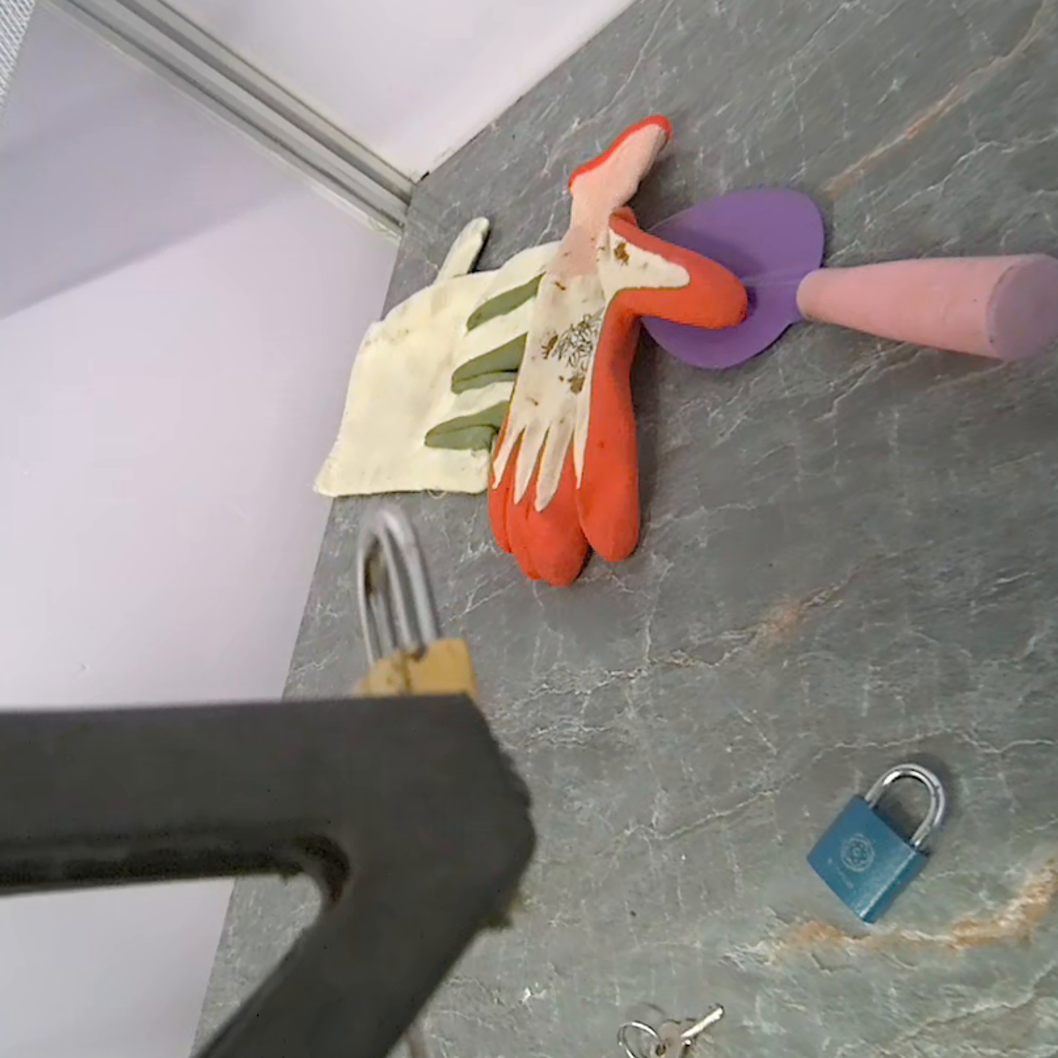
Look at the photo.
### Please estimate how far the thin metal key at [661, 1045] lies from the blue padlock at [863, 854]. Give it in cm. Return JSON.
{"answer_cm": 9.8}

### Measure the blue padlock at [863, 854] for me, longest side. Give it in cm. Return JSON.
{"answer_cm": 4.2}

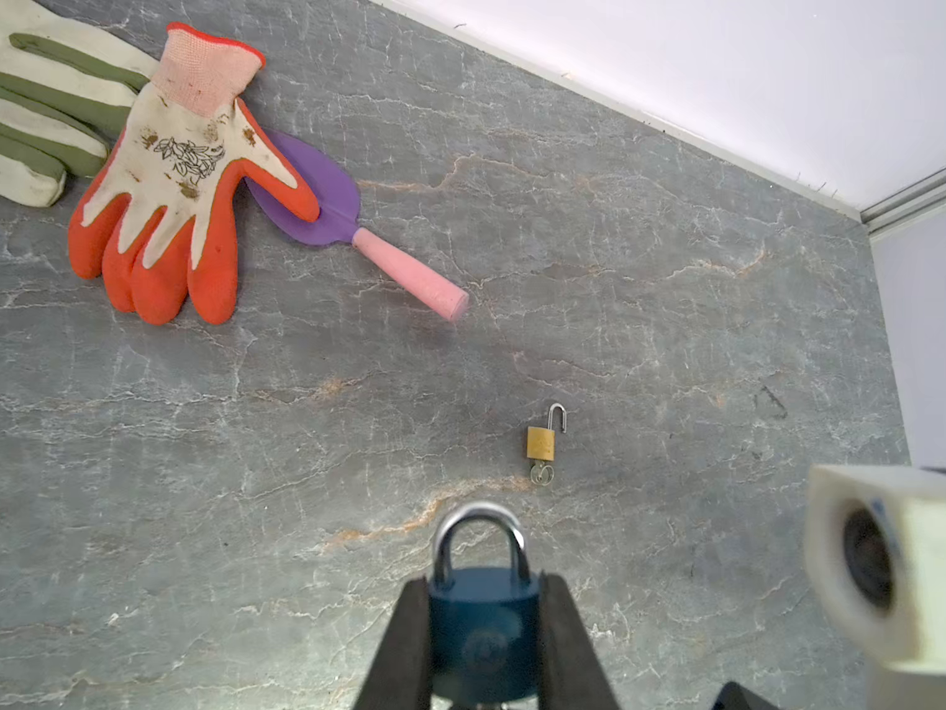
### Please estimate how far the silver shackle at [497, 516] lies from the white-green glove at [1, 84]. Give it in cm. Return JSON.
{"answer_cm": 42.5}

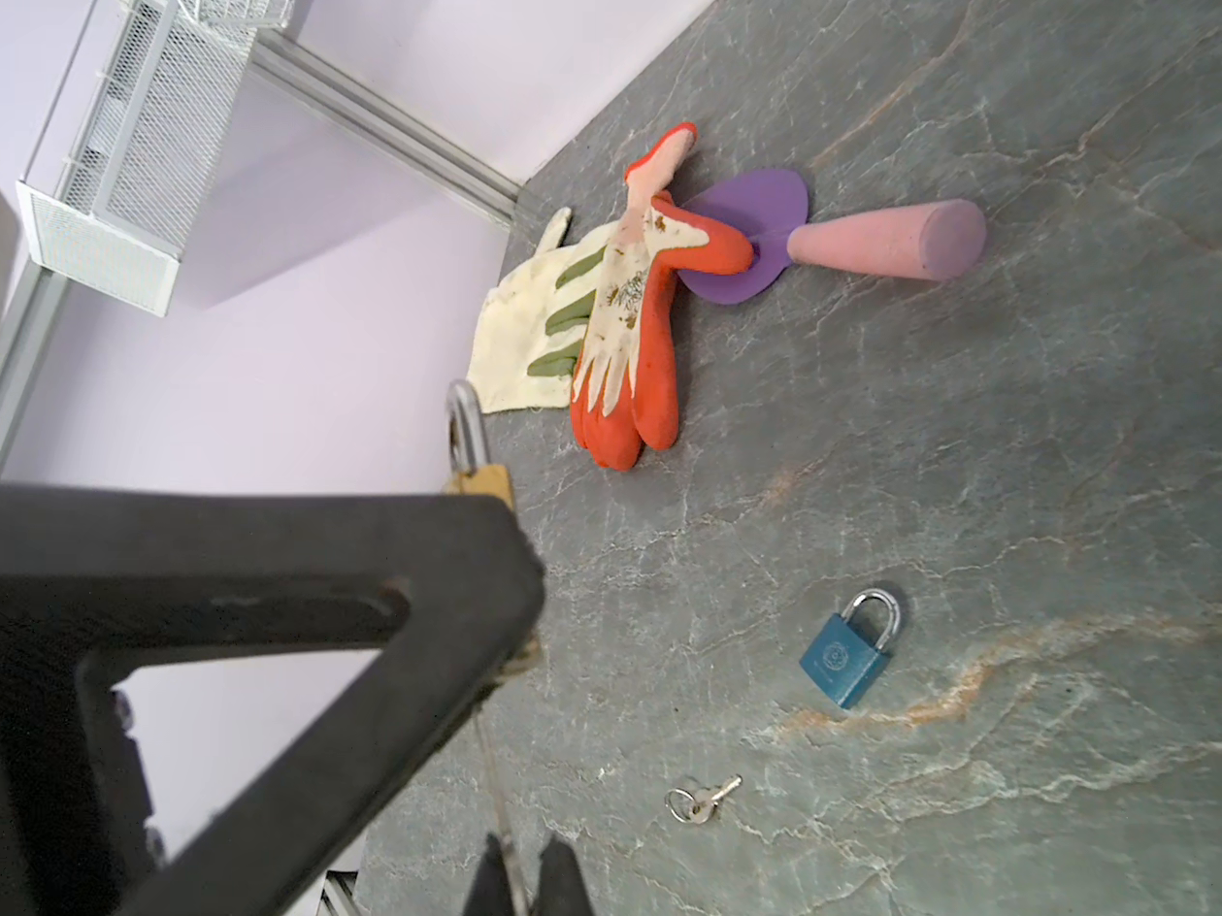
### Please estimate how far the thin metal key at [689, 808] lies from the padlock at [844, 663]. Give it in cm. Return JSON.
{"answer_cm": 10.3}

